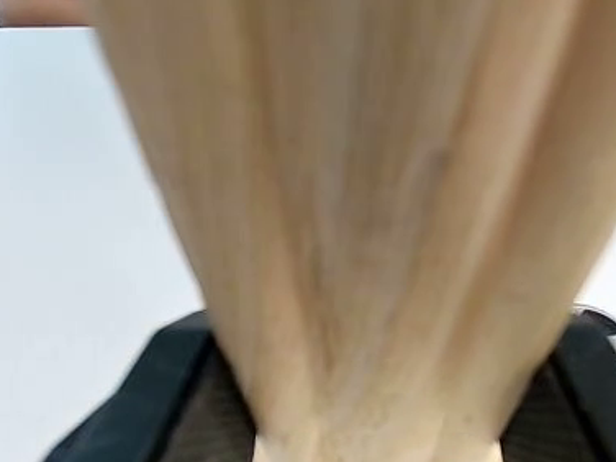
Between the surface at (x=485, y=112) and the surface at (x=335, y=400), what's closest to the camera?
The surface at (x=485, y=112)

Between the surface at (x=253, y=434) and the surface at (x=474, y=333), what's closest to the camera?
The surface at (x=474, y=333)

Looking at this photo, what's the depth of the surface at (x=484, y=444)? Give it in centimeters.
7.3 cm

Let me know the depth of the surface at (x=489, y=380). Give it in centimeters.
6.3 cm

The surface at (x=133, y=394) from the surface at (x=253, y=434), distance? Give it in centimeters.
2.4 cm

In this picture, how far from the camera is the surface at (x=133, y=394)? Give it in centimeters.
6.2 cm

